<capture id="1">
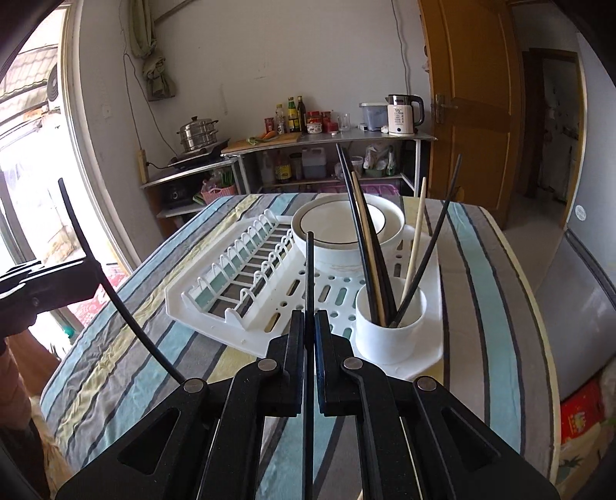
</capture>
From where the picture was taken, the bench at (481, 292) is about 269 millimeters away.
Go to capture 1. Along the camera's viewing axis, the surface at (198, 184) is 1427 millimeters out.
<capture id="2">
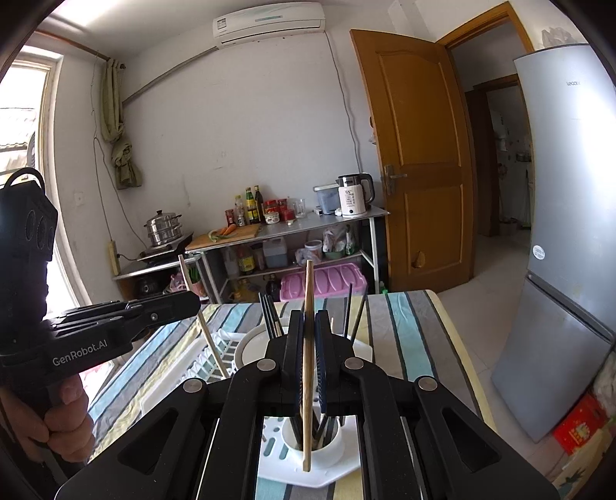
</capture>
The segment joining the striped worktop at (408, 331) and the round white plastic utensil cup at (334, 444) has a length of 295 millimeters.
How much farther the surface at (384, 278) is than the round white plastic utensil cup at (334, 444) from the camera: 1393 millimeters.
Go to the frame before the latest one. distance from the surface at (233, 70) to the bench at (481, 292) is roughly 1851 millimeters
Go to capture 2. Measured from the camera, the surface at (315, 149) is 1574 millimeters away.
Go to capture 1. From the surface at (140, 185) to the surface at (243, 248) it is 1393 millimeters.
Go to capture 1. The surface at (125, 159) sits 1084 millimeters from the camera.
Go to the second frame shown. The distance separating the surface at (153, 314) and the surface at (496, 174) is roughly 3508 millimeters.
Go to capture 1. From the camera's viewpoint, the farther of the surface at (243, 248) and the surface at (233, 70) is the surface at (233, 70).
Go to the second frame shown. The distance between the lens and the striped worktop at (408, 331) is 428 millimeters.
